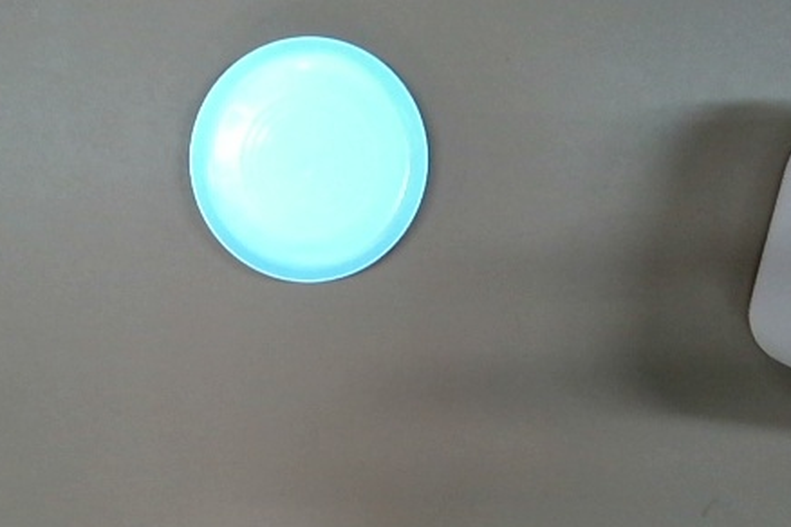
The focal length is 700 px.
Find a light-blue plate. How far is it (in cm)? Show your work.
Location: (307, 148)
Edges: (308, 38), (308, 280)
Size in pixels = 280 - 38 = 242 px
Real size ~ 18.3 cm
Depth = focal length * real size / size in pixels = 700 * 18.3 / 242 = 52.9 cm
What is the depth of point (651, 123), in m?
0.540
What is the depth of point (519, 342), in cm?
58.5
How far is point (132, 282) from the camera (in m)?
0.590
